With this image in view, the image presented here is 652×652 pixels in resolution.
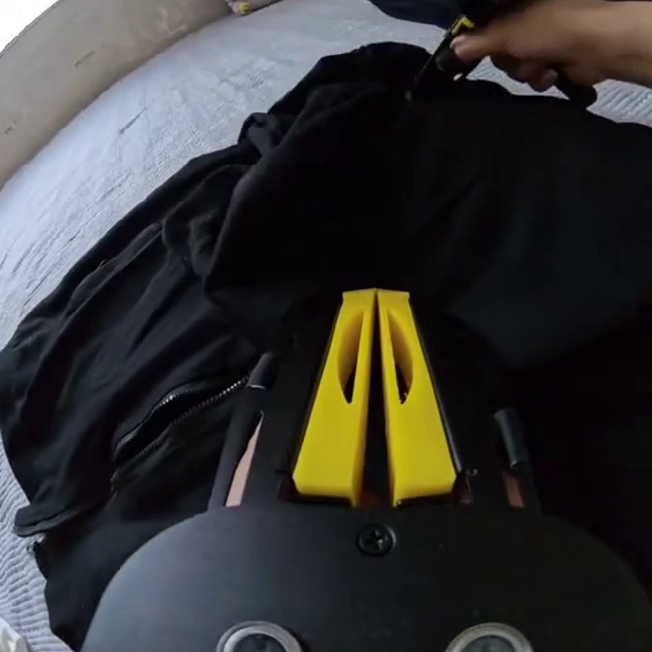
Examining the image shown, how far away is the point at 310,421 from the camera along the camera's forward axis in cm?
7.9

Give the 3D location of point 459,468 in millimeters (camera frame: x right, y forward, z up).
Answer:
(28, 64, -32)

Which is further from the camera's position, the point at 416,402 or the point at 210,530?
the point at 416,402

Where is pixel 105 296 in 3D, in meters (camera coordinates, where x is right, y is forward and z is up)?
(-0.206, 0.267, 0.021)

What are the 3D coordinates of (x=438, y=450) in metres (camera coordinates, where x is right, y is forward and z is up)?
(0.025, 0.069, -0.029)

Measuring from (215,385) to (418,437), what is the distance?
0.466ft

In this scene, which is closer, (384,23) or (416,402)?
(416,402)

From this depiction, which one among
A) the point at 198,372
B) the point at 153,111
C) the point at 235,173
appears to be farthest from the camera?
the point at 153,111

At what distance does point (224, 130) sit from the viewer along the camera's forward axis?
415 mm

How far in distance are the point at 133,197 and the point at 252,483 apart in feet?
1.623

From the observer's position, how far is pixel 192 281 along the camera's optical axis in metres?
0.242

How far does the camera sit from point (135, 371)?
0.674ft

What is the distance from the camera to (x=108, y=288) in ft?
0.877

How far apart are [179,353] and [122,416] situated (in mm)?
63

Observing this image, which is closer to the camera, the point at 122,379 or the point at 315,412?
the point at 315,412

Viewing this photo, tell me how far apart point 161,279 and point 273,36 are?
803 mm

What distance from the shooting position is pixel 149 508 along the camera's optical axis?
166 mm

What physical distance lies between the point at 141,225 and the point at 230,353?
0.219 metres

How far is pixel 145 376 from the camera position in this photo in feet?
0.667

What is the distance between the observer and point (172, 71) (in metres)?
0.806

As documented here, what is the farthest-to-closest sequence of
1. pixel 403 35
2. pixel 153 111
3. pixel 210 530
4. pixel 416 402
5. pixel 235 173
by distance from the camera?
1. pixel 153 111
2. pixel 403 35
3. pixel 235 173
4. pixel 416 402
5. pixel 210 530

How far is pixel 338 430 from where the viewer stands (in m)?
0.076

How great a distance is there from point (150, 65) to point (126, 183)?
1269mm
